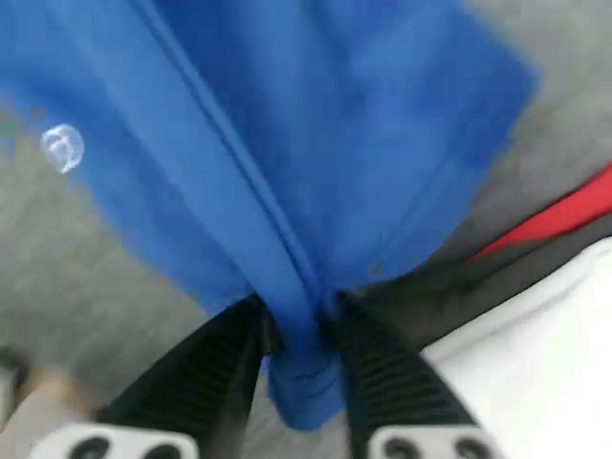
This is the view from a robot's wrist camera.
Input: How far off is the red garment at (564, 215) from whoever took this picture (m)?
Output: 0.221
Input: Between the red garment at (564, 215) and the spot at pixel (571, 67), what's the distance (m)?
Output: 0.074
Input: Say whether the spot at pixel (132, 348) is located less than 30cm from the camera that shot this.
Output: yes
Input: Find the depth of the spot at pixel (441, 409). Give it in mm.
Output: 84
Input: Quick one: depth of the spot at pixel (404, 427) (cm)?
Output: 8.0
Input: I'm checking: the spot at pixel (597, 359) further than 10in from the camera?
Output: no
